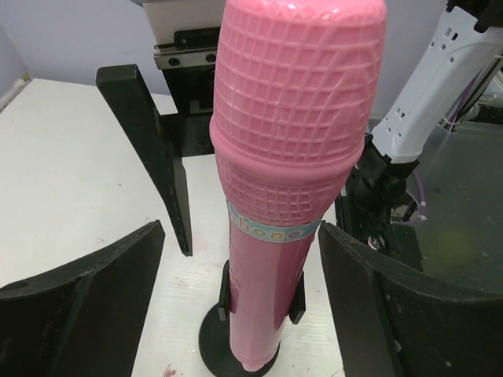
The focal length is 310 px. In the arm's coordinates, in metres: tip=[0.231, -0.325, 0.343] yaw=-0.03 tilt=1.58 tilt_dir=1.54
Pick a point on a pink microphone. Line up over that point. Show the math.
Pink microphone: pixel (299, 60)
Where the gripper would land: (232, 366)
Offset right in the picture ≈ 0.010 m
Offset up in the picture ≈ -0.019 m (as if seen from straight overhead; perspective puts the point's pixel above the landing spot)
Picture right, in the arm's axes = (cos(yaw), sin(yaw)) = (cos(-0.03), sin(-0.03)) = (1.000, -0.030)
Picture up, in the arm's axes = (-sin(yaw), cos(yaw)) = (0.030, 1.000)
Move = offset right × picture right + offset up × picture up = 0.010 × (1.000, -0.030) + (-0.019) × (0.030, 1.000) = (0.009, -0.019) m
Goal = tip + move = (0.231, -0.325) + (0.009, -0.019) = (0.240, -0.344) m
Length of the move = √(0.009² + (-0.019)²) = 0.021 m
Lined up to begin with (within 0.02 m)? 0.021 ≥ 0.02, so no
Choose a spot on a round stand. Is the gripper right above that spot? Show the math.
Round stand: pixel (218, 359)
Where the gripper would land: (232, 366)
Offset right in the picture ≈ -0.018 m
Offset up in the picture ≈ 0.007 m
Picture right, in the arm's axes = (cos(yaw), sin(yaw)) = (cos(-0.03), sin(-0.03)) = (1.000, -0.030)
Picture up, in the arm's axes = (-sin(yaw), cos(yaw)) = (0.030, 1.000)
Move = offset right × picture right + offset up × picture up = -0.018 × (1.000, -0.030) + 0.007 × (0.030, 1.000) = (-0.018, 0.008) m
Goal = tip + move = (0.231, -0.325) + (-0.018, 0.008) = (0.213, -0.317) m
Length of the move = √((-0.018)² + 0.008²) = 0.01970 m
Lined up (within 0.02 m)? 0.01970 < 0.02, so yes
